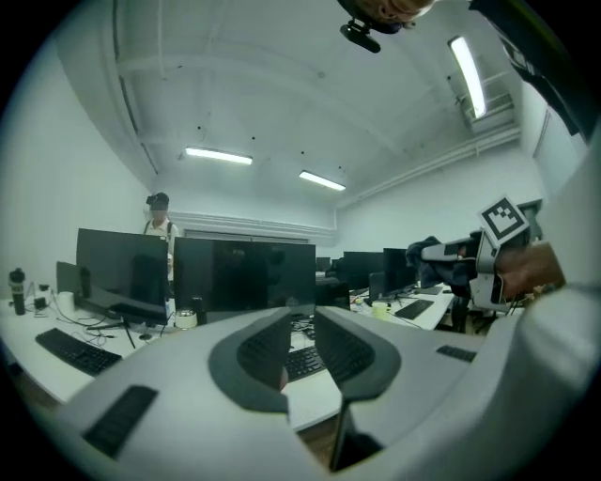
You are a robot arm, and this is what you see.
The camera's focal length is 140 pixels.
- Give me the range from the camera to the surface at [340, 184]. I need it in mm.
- The surface at [340, 184] lies at roughly 3069 mm from the camera.
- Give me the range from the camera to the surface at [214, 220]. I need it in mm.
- The surface at [214, 220] lies at roughly 3043 mm from the camera.
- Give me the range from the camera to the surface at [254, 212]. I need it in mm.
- The surface at [254, 212] lies at roughly 3489 mm from the camera.
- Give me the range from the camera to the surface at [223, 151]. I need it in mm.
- The surface at [223, 151] lies at roughly 2003 mm from the camera.
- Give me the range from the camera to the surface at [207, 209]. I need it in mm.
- The surface at [207, 209] lies at roughly 2964 mm from the camera.
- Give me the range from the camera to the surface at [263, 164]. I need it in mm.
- The surface at [263, 164] lies at roughly 3040 mm from the camera.
